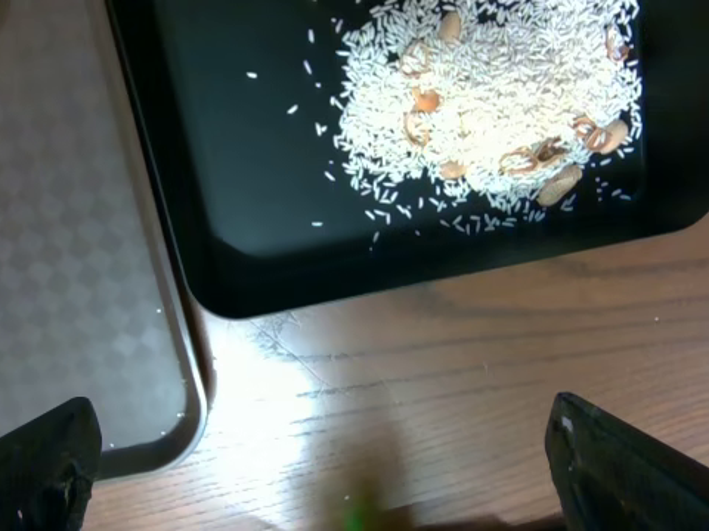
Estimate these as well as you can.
Query: What distance separates the black tray near (x=244, y=221) from the camera? Report lengths in cm. No need to be exact.
Result: ~27cm
Query: does the point at (x=471, y=311) exceed 21cm in distance from the camera
Write 1 for yes and 0 for no.
Result: 1
Query: Depth estimate for the point at (x=81, y=214), please. Report lengths in cm. No need to be exact.
Result: ~26cm
Query: Distance of the black tray near (x=244, y=221) relative to the point at (x=176, y=118)? Report lengths in cm. No need to be exact.
Result: ~7cm
Query: Is the camera more than 3.4cm away from the point at (x=689, y=490)? Write 1 for yes and 0 for no.
Result: 1
